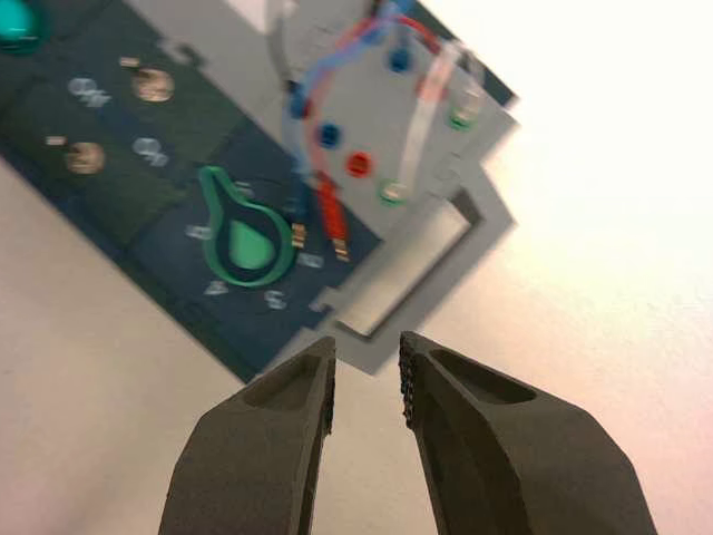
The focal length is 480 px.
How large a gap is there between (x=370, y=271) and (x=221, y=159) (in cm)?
10.0

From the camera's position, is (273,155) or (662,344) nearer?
(273,155)

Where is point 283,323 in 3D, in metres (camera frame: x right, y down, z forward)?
(-0.040, 0.030, 0.256)

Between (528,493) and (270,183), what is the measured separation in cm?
21.3

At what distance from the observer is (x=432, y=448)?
0.382ft

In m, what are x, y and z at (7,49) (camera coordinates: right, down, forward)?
(-0.186, -0.117, 0.244)

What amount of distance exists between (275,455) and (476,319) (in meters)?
0.292

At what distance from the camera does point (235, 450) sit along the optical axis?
0.072 m

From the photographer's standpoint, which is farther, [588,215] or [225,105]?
[588,215]

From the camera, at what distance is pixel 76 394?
0.336 m

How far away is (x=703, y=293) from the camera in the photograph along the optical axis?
0.354 m

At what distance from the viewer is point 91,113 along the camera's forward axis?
9.77 inches

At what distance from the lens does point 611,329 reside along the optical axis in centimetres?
35.2

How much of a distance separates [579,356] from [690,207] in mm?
135

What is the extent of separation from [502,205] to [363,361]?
0.114m

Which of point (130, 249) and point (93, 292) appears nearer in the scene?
point (130, 249)

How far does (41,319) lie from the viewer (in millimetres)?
332

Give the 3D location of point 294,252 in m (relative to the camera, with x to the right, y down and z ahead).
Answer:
(-0.033, -0.008, 0.256)

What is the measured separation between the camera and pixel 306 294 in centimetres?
25.6

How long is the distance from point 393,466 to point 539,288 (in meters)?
0.167

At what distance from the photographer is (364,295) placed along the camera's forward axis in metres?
0.307
